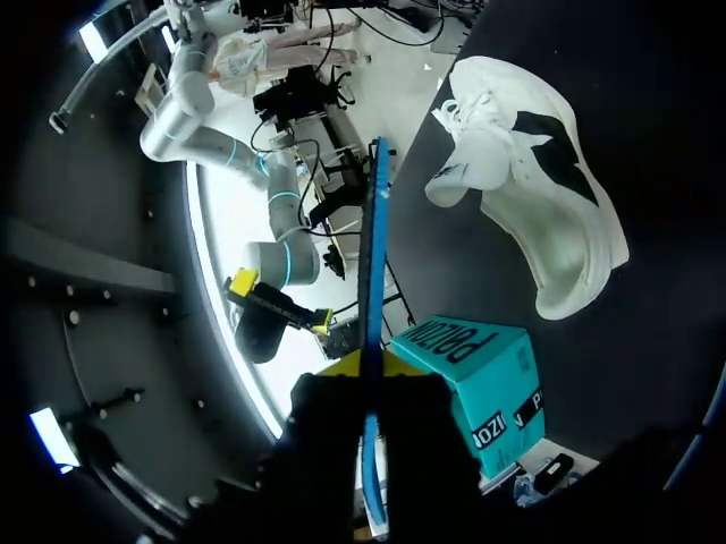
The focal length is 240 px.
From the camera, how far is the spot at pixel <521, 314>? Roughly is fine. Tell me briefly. That's 33 cm.
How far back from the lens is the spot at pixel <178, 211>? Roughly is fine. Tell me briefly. 263 cm.
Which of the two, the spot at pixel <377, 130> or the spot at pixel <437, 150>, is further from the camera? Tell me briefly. That's the spot at pixel <377, 130>.
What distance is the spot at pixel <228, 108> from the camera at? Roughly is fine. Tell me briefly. The depth is 308 cm.
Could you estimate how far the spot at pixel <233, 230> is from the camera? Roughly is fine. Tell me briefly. Depth: 300 cm.
